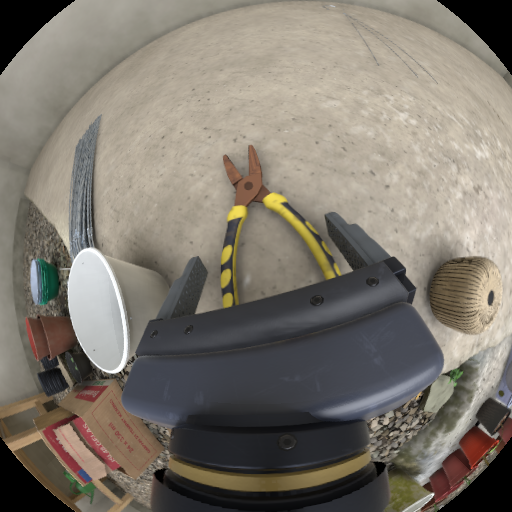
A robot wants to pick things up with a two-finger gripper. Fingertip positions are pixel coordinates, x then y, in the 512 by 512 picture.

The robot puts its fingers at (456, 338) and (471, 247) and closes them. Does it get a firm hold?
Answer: Yes

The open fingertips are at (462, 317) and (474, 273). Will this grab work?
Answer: No

